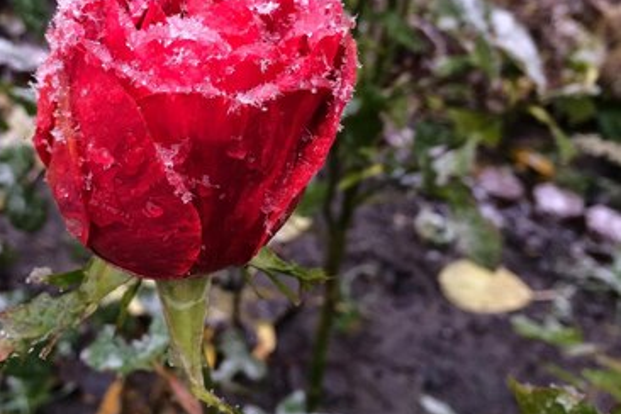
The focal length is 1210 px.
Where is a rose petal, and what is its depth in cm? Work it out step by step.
Position in the image: (128, 180)
Opposite edges: (77, 53), (167, 277)
Apparent size = √((167 − 77)² + (277 − 53)²) = 241 px
Actual size ≈ 4.1 cm
Depth = focal length × actual size ÷ apparent size = 1210 × 4.1 ÷ 241 = 20.6 cm
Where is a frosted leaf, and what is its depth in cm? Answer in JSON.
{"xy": [482, 9], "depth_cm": 38.3}
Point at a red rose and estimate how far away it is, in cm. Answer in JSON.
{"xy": [189, 99], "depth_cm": 19.8}
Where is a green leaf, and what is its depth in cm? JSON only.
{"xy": [26, 330], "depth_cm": 21.2}
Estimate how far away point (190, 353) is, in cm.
22.6
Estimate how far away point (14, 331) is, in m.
0.211
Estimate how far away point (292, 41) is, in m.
0.203
